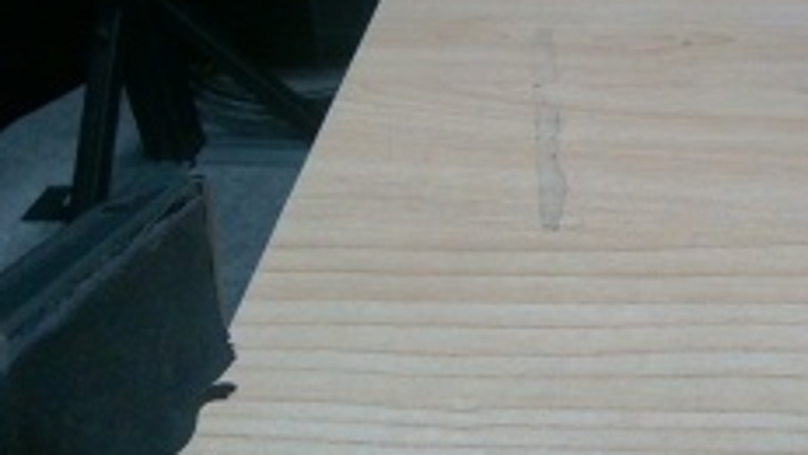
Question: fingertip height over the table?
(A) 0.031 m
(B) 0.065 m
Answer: B

